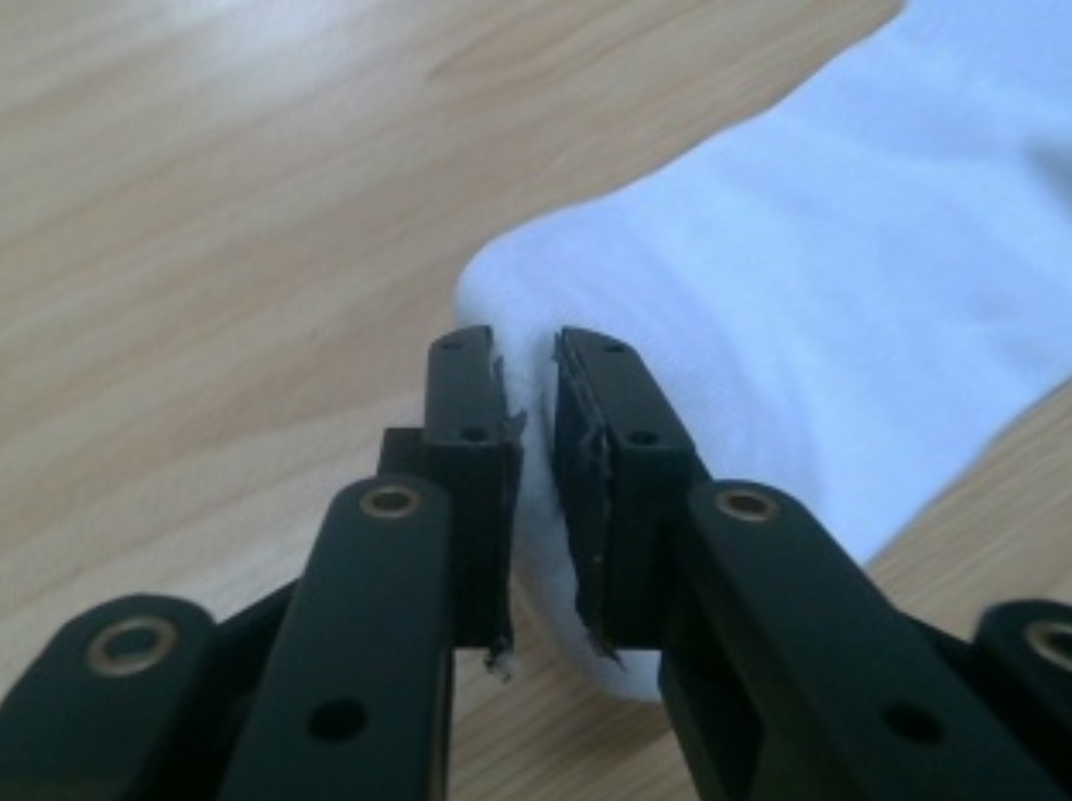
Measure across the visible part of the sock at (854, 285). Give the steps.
Real span ≈ 8.4 cm
Edges: (747, 123), (970, 460)
Span in the image = sqrt((970 - 747)^2 + (460 - 123)^2) = 404 px
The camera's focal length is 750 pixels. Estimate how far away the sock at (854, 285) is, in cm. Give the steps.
Distance from the camera = focal length * real span / span in the image = 750 * 8.4 / 404 = 15.6 cm
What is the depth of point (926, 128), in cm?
16.0
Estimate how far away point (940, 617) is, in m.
0.13
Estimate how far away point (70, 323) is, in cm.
15.2
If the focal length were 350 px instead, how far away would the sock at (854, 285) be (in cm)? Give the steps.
Distance from the camera = focal length * real span / span in the image = 350 * 8.4 / 404 = 7.3 cm
